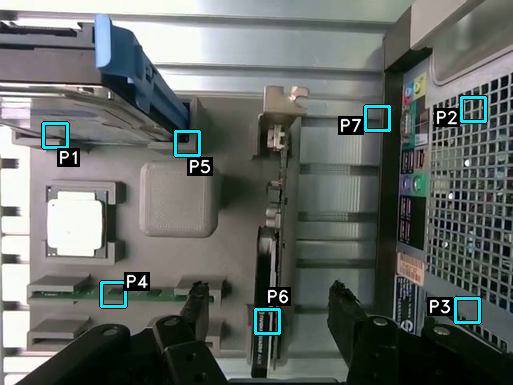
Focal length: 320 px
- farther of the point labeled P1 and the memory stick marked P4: memory stick marked P4
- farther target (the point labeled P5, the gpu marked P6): point labeled P5
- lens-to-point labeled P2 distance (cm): 17.0
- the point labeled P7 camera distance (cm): 26.4
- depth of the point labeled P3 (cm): 17.1
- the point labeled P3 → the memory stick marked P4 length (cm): 23.4
